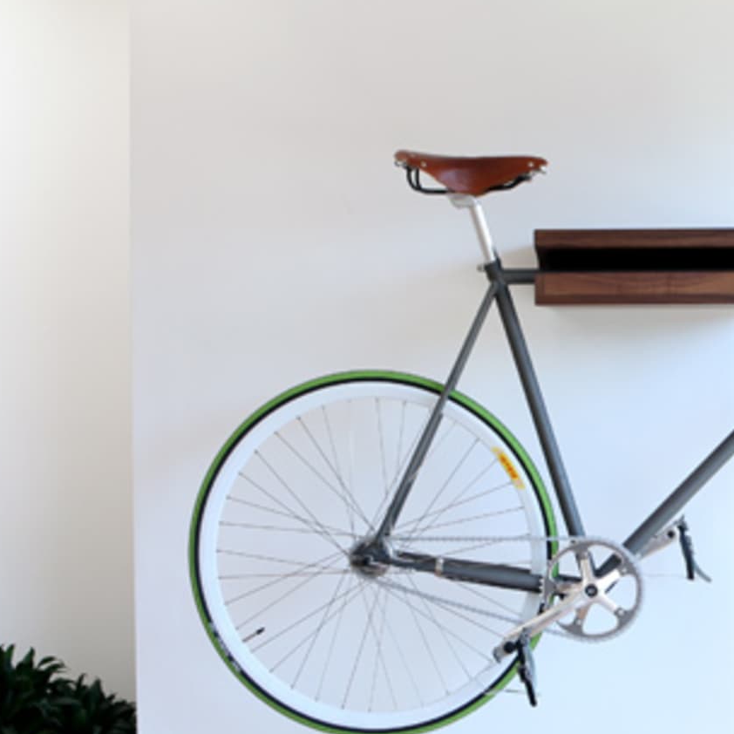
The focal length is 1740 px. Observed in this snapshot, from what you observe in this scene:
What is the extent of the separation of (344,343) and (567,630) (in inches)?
30.6

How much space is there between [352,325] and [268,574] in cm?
54

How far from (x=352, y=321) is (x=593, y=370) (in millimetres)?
494

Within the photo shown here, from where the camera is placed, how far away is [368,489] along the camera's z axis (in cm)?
355

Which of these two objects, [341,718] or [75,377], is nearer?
[341,718]

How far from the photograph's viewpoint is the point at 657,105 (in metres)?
3.55

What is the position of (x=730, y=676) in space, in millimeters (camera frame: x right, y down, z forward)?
(730, 622, 3505)

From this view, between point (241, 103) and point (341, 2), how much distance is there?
285 mm

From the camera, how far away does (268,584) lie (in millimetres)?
3553

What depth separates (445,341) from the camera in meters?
3.55

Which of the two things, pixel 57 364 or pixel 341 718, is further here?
pixel 57 364

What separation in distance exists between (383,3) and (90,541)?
1.36 m

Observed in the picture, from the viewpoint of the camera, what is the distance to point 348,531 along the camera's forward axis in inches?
140

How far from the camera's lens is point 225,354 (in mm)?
3561

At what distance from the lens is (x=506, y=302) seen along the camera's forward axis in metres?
3.30

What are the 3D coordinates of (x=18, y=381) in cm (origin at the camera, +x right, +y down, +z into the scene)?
(-79, 3, 395)

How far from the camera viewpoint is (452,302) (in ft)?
11.7

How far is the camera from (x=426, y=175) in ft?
11.5

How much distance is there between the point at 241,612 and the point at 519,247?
94 centimetres

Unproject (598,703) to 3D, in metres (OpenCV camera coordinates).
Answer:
(0.47, 0.68, 3.50)
